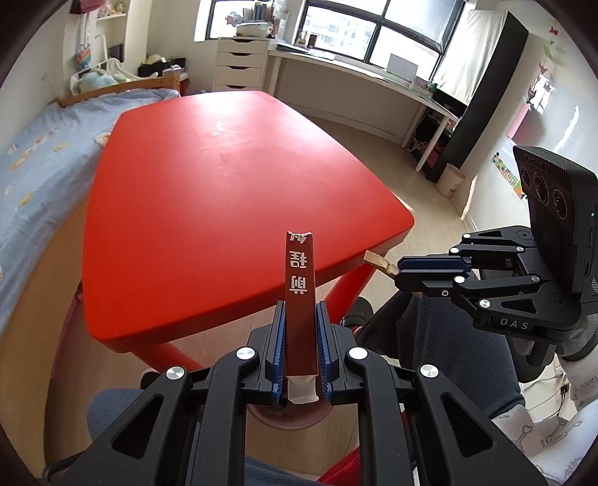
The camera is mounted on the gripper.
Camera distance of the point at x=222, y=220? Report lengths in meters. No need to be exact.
0.28 meters
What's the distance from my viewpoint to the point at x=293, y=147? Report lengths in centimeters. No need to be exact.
43 centimeters
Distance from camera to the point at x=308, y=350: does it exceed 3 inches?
Yes
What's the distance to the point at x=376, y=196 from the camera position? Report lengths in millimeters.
388 millimeters
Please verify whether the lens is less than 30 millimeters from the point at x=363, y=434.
No
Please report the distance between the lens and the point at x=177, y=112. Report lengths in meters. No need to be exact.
0.47 meters
